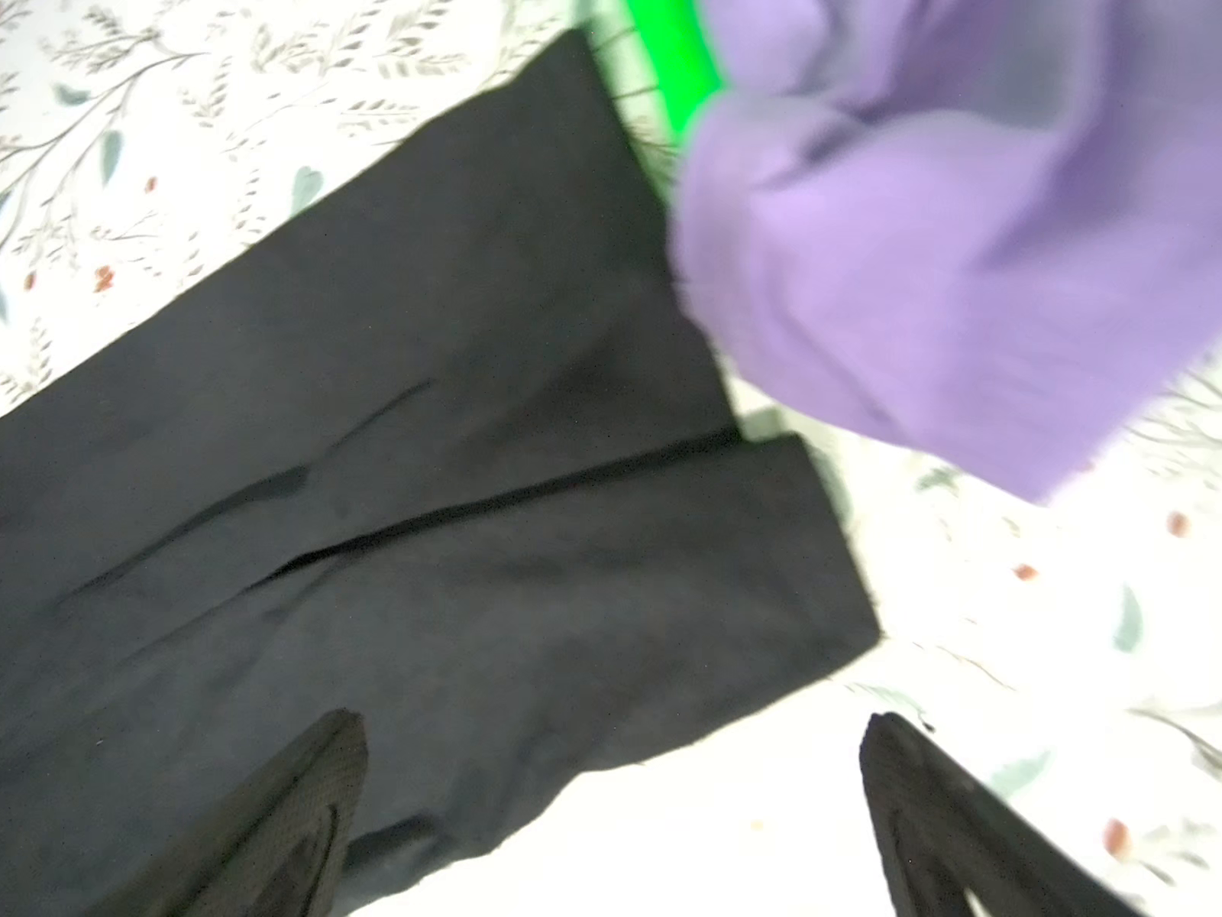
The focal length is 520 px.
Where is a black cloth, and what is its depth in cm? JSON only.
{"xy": [404, 488], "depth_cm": 22.4}
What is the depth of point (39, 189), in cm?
27.3
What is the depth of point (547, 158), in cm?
22.3
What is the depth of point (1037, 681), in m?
0.179
